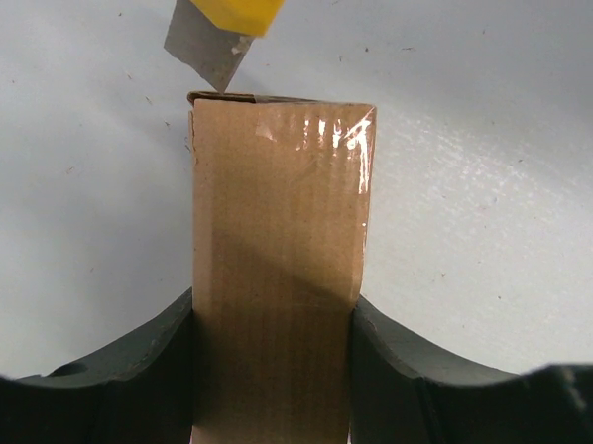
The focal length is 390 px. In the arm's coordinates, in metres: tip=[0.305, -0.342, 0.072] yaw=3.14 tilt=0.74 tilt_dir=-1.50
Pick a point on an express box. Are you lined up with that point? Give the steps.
Express box: at (278, 297)
Spot straight below the gripper: (274, 287)
Offset right in the image ≈ 0.004 m
Offset up in the image ≈ 0.006 m (as if seen from straight overhead; perspective puts the point's pixel below the landing spot)
Image right, in the arm's axes = (cos(yaw), sin(yaw)) = (cos(3.14), sin(3.14)) = (-1.000, 0.002)
Image up, in the arm's axes = (-sin(yaw), cos(yaw)) = (-0.002, -1.000)
Move = offset right * image right + offset up * image up = 0.004 * (-1.000, 0.002) + 0.006 * (-0.002, -1.000) = (-0.004, -0.006) m
Target = tip + move = (0.305, -0.342) + (-0.004, -0.006) = (0.301, -0.348) m
Distance to move = sqrt((-0.004)^2 + (-0.006)^2) = 0.007 m
Lined up (within 0.02 m)? 0.007 < 0.02, so yes
